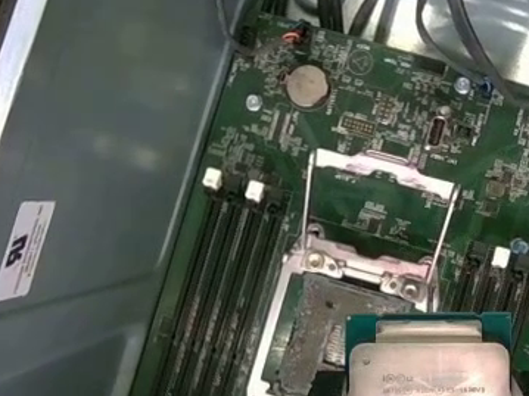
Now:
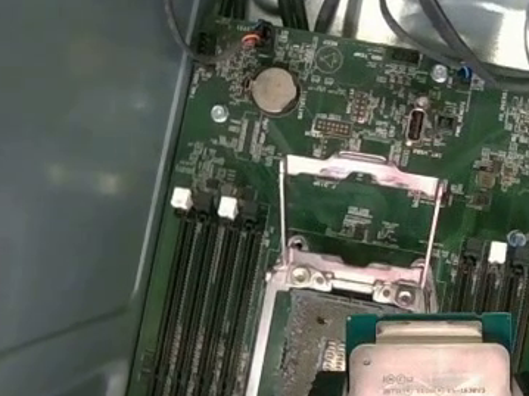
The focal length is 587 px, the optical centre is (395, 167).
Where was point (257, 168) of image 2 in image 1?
[283, 157]
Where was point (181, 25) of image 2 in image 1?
[228, 17]
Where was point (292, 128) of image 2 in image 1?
[319, 123]
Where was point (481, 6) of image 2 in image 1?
[506, 25]
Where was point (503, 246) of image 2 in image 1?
[506, 252]
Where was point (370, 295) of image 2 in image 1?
[378, 285]
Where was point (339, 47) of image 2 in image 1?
[371, 52]
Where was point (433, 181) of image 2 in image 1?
[449, 186]
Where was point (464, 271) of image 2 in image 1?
[468, 272]
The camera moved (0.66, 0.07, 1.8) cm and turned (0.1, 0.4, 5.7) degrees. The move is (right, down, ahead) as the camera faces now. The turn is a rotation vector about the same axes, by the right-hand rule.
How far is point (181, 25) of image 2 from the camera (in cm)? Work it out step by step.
Match in image 1: (228, 17)
Lens distortion: small
Without the rotation = (228, 17) rotated by (-0.1, -0.4, -5.7) degrees = (210, 35)
Shift in x = 210 − 181 = 29 px
Pixels from centre = 210 − 395 = -185 px
Depth = (focal length × move right − pixels from centre × move ahead) ÷ shift = (587 × 0.66 − (-185) × 1.8) ÷ 29 = (387.42 − (-333)) ÷ 29 = 720.42 ÷ 29 = 24.8 cm
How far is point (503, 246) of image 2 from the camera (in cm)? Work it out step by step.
Match in image 1: (506, 252)
Lens distortion: small
Without the rotation = (506, 252) rotated by (-0.1, -0.4, -5.7) degrees = (510, 242)
Shift in x = 510 − 503 = 7 px, too small to triangulate
Estimated depth ≈ 24.1 cm
